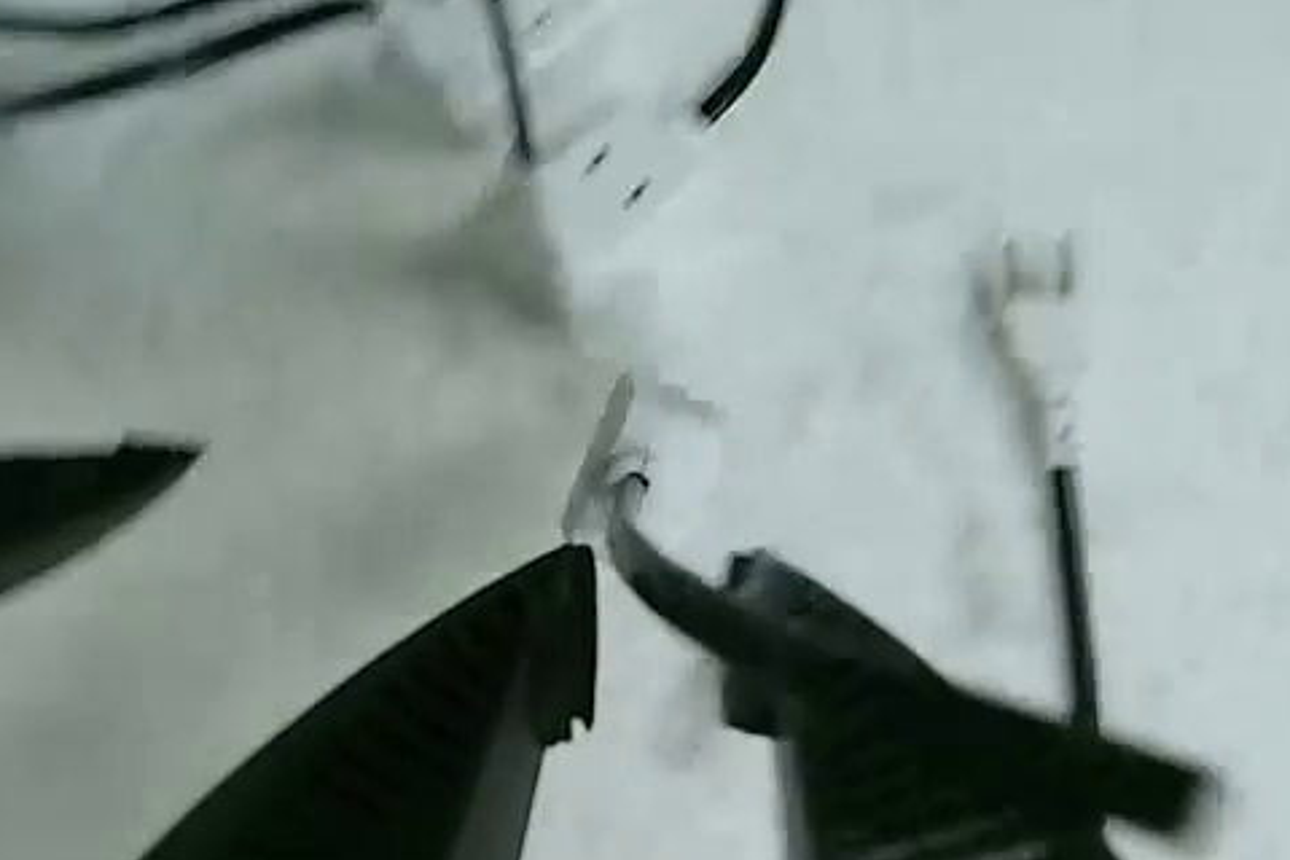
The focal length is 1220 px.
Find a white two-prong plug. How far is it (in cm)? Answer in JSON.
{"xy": [1025, 280], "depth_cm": 28.1}
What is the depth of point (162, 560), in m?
0.266
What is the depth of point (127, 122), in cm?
29.2
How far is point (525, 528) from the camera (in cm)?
26.9
